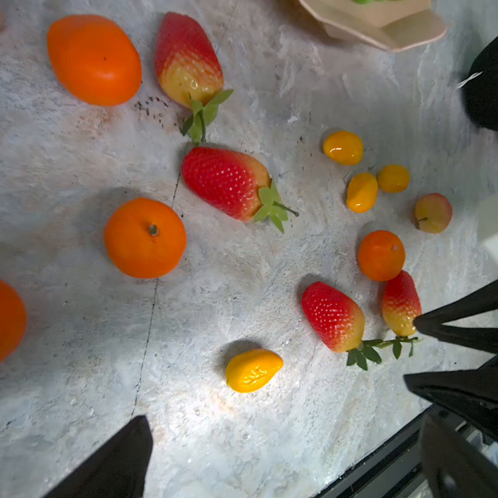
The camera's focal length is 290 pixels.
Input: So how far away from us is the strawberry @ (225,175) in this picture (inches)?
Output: 7.1in
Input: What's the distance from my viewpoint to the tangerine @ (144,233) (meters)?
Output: 0.152m
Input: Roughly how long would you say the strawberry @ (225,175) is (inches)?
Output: 3.0in
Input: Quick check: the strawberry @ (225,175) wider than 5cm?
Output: no
